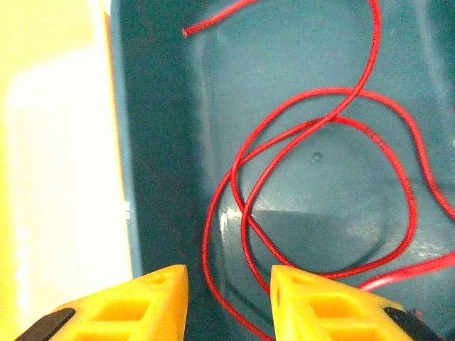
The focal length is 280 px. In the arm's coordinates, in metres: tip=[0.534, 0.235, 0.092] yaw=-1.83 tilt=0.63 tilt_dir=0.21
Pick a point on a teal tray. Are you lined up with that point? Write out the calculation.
Teal tray: pixel (195, 94)
Where the gripper would land, going straight down: (267, 246)
Gap right in the image ≈ -0.044 m
Gap up in the image ≈ 0.095 m
Image right, in the arm's axes = (cos(yaw), sin(yaw)) = (cos(-1.83), sin(-1.83)) = (-0.256, -0.967)
Image up, in the arm's axes = (-sin(yaw), cos(yaw)) = (0.967, -0.256)
Move = gap right × image right + gap up × image up = -0.044 × (-0.256, -0.967) + 0.095 × (0.967, -0.256) = (0.103, 0.018) m
New position = tip + move = (0.534, 0.235) + (0.103, 0.018) = (0.637, 0.253) m
Distance to move = √(0.103² + 0.018²) = 0.105 m
Lined up (within 0.02 m)? 0.105 ≥ 0.02, so no
